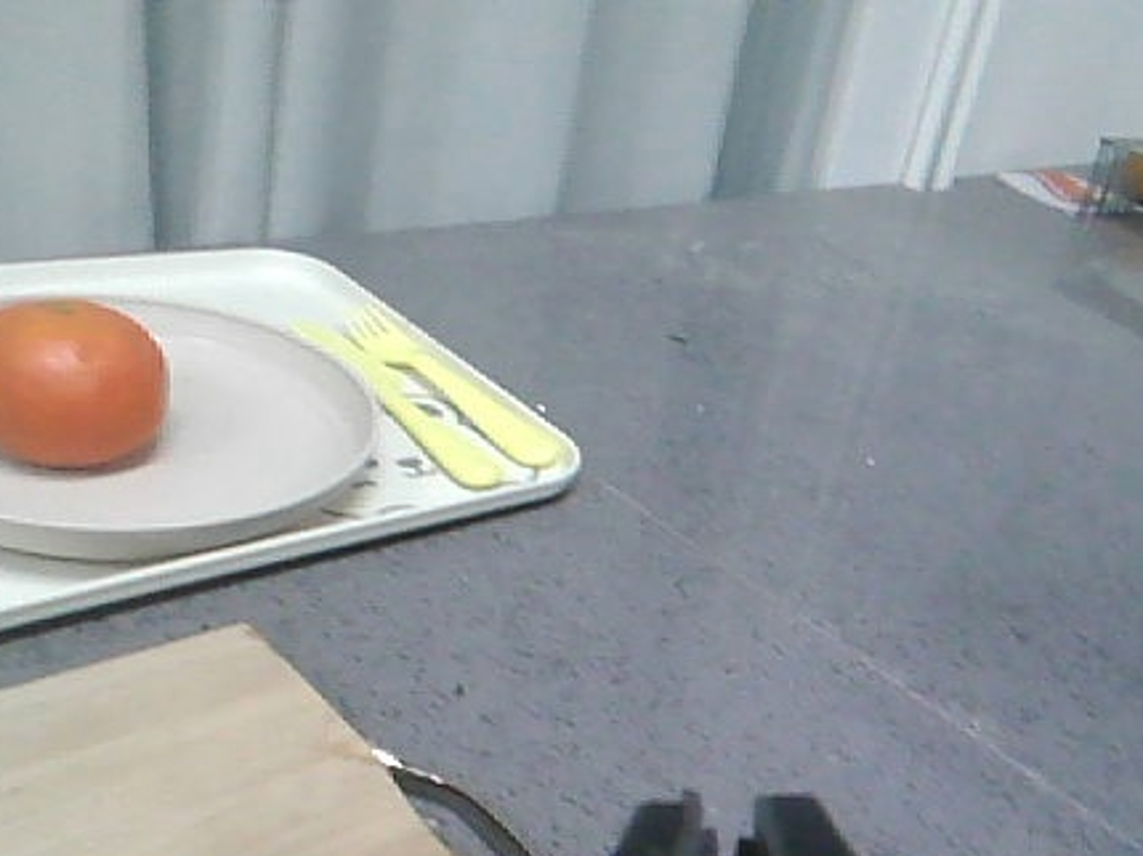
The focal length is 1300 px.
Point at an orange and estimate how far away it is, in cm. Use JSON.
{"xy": [62, 373], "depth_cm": 47.8}
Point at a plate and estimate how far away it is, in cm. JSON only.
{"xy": [267, 437], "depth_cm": 57.0}
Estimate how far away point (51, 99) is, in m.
0.649
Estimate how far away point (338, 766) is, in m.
0.393
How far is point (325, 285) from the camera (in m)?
0.709
